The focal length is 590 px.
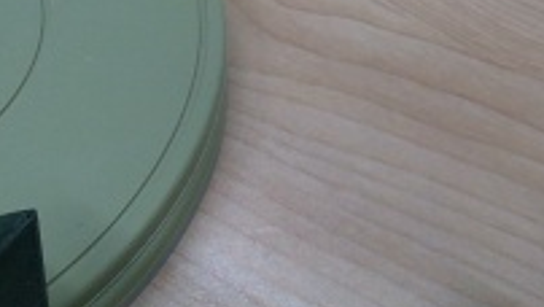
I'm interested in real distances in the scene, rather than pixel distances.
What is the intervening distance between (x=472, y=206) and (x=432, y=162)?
0.043 ft

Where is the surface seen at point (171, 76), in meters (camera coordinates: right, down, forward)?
(-0.021, -0.016, 0.125)

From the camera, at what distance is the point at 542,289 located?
117 millimetres

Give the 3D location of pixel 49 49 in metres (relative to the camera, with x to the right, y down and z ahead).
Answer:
(-0.044, -0.020, 0.116)

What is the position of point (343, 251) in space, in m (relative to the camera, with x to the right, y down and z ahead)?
(0.015, 0.021, 0.121)

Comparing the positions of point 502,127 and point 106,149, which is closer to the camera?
point 106,149

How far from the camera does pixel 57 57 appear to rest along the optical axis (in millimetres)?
116

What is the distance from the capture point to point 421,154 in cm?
13.3

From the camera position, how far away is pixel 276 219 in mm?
125

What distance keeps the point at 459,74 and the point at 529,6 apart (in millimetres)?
31

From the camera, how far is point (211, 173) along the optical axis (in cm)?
12.8

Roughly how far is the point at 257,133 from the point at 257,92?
0.037ft

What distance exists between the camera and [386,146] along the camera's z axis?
5.28 inches

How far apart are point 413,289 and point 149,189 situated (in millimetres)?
56

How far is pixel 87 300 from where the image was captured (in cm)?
10.6

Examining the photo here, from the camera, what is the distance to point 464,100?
141 mm

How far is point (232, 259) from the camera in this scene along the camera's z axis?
0.394ft

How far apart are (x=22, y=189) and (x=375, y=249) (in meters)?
0.071

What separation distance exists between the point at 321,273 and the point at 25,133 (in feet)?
0.210

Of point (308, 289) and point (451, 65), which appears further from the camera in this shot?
point (451, 65)

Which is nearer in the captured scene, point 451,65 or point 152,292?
point 152,292
